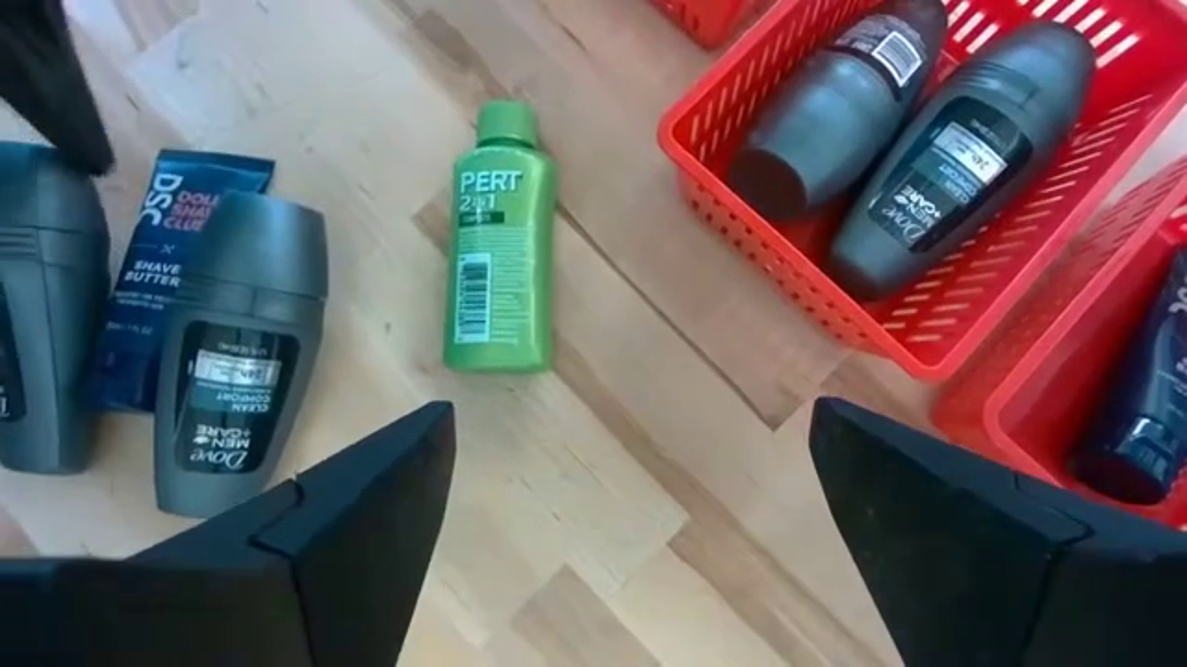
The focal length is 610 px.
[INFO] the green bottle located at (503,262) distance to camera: 20.7 cm.
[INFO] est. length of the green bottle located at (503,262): 9.8 cm.
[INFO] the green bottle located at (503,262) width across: 3.5 cm.
